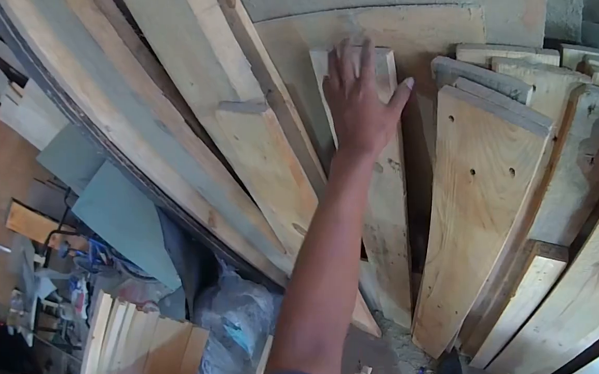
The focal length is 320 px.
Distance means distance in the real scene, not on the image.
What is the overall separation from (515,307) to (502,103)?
513mm

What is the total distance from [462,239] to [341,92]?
0.319 metres

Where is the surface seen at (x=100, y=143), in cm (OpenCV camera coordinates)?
(-56.0, -13.5, 77.4)

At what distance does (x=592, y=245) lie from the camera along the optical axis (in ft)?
1.069

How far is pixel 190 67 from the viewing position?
505 mm

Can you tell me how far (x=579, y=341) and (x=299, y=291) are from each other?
0.684m

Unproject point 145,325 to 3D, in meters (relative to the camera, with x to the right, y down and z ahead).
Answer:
(-0.399, 0.325, 0.688)

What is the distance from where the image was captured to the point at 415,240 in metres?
0.790

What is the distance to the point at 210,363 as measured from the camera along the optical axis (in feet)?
4.502

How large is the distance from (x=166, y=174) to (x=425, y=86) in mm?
720

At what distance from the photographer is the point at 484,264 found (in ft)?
1.573

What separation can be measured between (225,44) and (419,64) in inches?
11.53

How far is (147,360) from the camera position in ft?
2.269

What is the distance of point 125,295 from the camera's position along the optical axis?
90.58 inches

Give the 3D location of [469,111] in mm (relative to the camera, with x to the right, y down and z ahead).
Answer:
(189, -92, 326)

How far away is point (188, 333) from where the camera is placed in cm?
80.2

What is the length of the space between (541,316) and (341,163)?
1.909ft

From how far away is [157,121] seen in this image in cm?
59.6
